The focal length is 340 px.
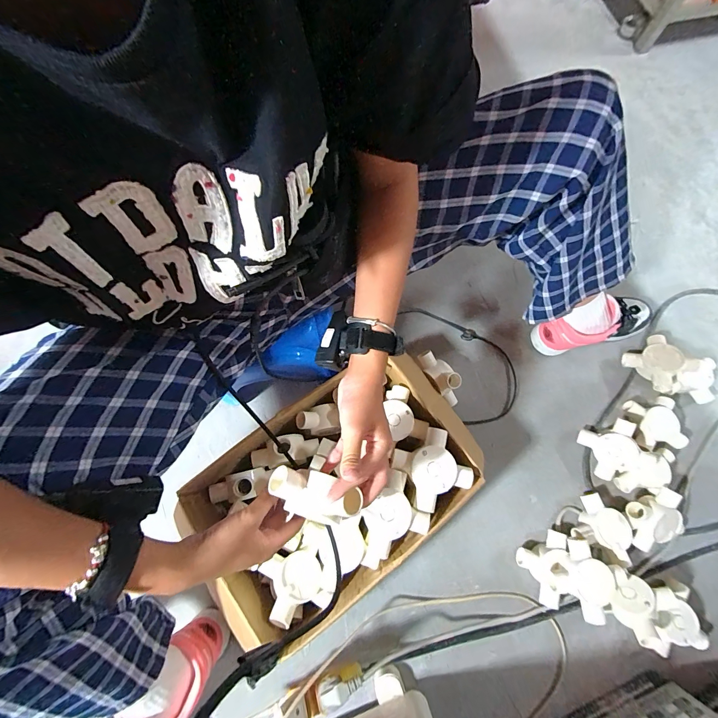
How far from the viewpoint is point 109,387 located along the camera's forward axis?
12.81 inches

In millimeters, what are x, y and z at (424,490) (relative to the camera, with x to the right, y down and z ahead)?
(92, 183, 475)

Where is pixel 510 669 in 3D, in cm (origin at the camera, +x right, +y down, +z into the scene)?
(25.2, 51.5, 56.6)

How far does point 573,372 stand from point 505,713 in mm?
599

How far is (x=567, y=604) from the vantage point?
1.881ft

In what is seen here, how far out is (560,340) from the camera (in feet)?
2.144

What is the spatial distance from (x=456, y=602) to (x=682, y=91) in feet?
4.714

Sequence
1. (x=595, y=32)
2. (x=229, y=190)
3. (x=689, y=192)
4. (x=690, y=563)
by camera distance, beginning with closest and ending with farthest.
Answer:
(x=229, y=190) < (x=690, y=563) < (x=689, y=192) < (x=595, y=32)

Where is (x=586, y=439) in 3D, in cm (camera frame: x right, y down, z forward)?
(43.1, 15.3, 64.4)

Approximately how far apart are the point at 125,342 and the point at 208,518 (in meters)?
0.329

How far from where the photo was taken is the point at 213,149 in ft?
0.629

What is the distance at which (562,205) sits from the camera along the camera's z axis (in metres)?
0.434

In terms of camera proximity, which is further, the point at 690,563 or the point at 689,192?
the point at 689,192

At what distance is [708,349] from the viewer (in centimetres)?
73.5

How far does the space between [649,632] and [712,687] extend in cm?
17.1

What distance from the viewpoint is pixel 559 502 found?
630mm

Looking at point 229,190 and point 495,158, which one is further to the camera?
point 495,158

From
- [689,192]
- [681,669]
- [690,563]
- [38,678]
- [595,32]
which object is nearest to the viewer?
[38,678]

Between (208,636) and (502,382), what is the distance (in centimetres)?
66.9

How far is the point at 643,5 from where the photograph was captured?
97.2 centimetres

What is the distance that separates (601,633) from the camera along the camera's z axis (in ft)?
1.856

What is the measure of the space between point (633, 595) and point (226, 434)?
2.413ft

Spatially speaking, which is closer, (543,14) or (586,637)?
(586,637)
